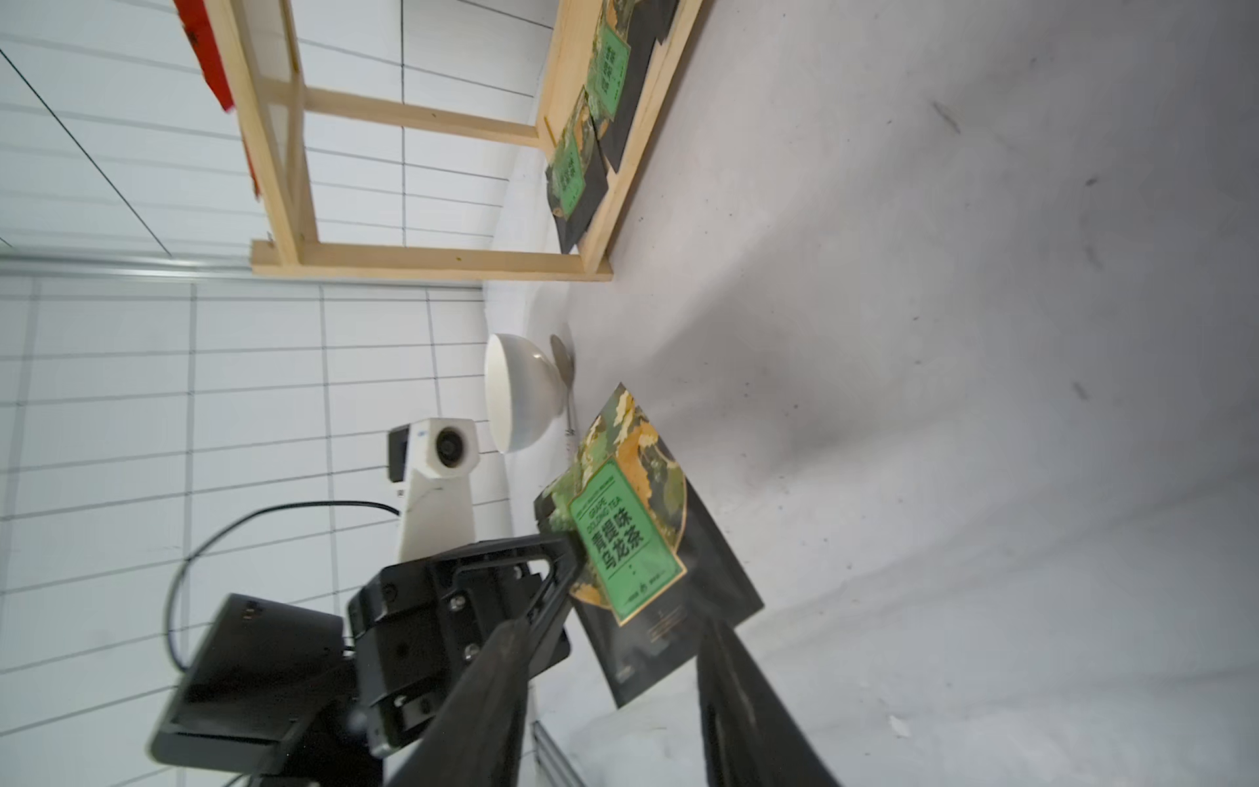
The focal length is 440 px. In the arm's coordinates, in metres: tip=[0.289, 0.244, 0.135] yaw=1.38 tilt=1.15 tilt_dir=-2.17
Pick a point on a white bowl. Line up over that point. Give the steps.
White bowl: at (518, 395)
Spot straight below the gripper: (939, 543)
Gap right in the image ≈ -0.331 m
Gap up in the image ≈ 0.020 m
Image right, in the arm's axes = (cos(yaw), sin(yaw)) = (cos(1.38), sin(1.38)) = (0.190, 0.982)
Image up, in the arm's axes = (-sin(yaw), cos(yaw)) = (-0.982, 0.190)
Move = gap right * image right + gap up * image up = -0.331 * (0.190, 0.982) + 0.020 * (-0.982, 0.190) = (-0.083, -0.321) m
New position = tip + move = (0.289, 0.244) + (-0.083, -0.321) = (0.206, -0.077) m
Distance to move = sqrt((-0.083)^2 + (-0.321)^2) = 0.332 m
Lined up to begin with (within 0.02 m)? 0.332 >= 0.02, so no
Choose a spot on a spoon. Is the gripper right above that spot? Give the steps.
Spoon: at (564, 371)
Spot straight below the gripper: (939, 543)
Gap right in the image ≈ -0.349 m
Gap up in the image ≈ 0.040 m
Image right, in the arm's axes = (cos(yaw), sin(yaw)) = (cos(1.38), sin(1.38)) = (0.190, 0.982)
Image up, in the arm's axes = (-sin(yaw), cos(yaw)) = (-0.982, 0.190)
Move = gap right * image right + gap up * image up = -0.349 * (0.190, 0.982) + 0.040 * (-0.982, 0.190) = (-0.106, -0.335) m
New position = tip + move = (0.289, 0.244) + (-0.106, -0.335) = (0.183, -0.091) m
Distance to move = sqrt((-0.106)^2 + (-0.335)^2) = 0.351 m
Lined up (within 0.02 m)? 0.351 >= 0.02, so no
